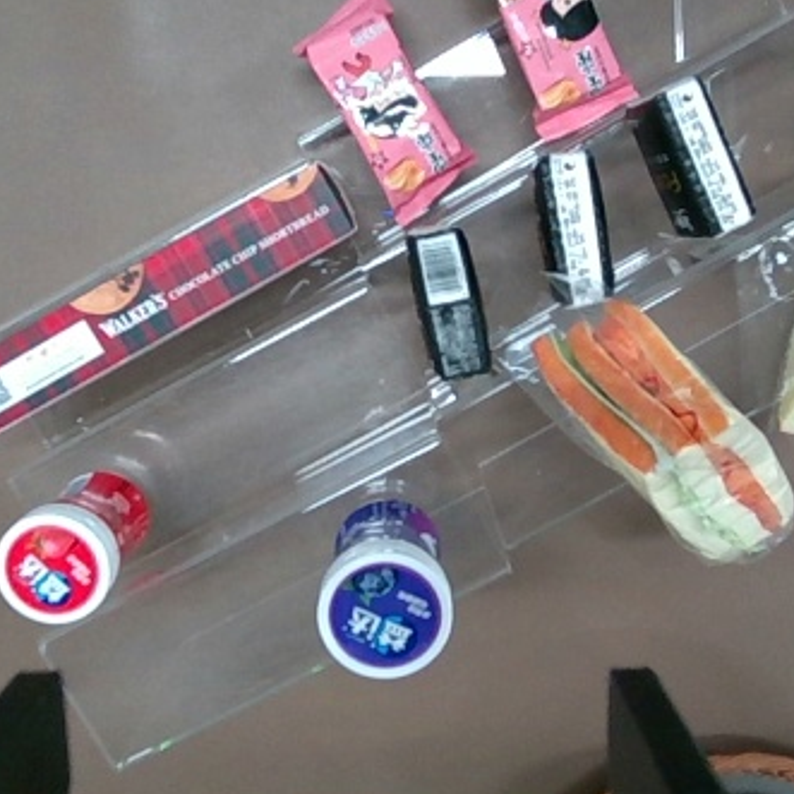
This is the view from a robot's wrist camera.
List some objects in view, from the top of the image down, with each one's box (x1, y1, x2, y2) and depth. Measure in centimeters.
- black small box: [633, 77, 753, 237]; 43.2 cm
- black small box: [535, 149, 614, 305]; 44.1 cm
- black small box: [408, 228, 492, 379]; 44.2 cm
- wrapped sandwich: [533, 300, 794, 561]; 38.0 cm
- white plastic bottle: [317, 492, 453, 679]; 37.2 cm

